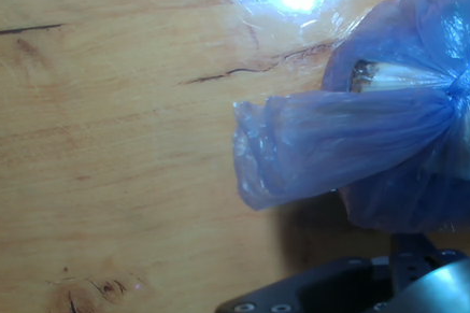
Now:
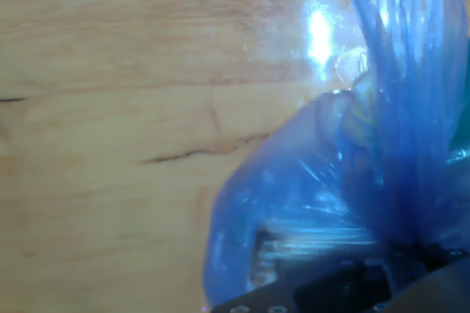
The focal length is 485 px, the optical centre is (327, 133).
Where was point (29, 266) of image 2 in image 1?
[81, 188]
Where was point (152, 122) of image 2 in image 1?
[192, 42]
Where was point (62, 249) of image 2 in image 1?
[113, 170]
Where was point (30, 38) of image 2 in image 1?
out of view
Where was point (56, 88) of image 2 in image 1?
[93, 13]
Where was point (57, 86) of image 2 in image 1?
[94, 10]
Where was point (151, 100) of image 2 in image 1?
[189, 21]
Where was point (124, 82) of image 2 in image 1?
[161, 3]
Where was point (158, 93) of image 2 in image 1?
[196, 13]
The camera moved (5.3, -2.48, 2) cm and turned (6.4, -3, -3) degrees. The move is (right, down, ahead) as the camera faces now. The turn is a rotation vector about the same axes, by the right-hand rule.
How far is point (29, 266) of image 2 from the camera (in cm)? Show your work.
Match in image 1: (81, 188)
Lens distortion: small
With the camera's turn undone = (81, 188) rotated by (-6.4, 3, 3) degrees = (104, 229)
Parallax in x = 104 − 29 = 75 px
Pixels from centre = 104 − 327 = -223 px
Depth = (focal length × move right − pixels from centre × move ahead) ÷ parallax = (485 × 5.3 − (-223) × 2) ÷ 75 = (2570.5 − (-446)) ÷ 75 = 3016.5 ÷ 75 = 40.2 cm
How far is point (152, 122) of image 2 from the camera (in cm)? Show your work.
Match in image 1: (192, 42)
Lens distortion: small
With the camera's turn undone = (192, 42) rotated by (-6.4, 3, 3) degrees = (224, 92)
Parallax in x = 224 − 152 = 72 px
Pixels from centre = 224 − 327 = -103 px
Depth = (focal length × move right − pixels from centre × move ahead) ÷ parallax = (485 × 5.3 − (-103) × 2) ÷ 72 = (2570.5 − (-206)) ÷ 72 = 2776.5 ÷ 72 = 38.6 cm
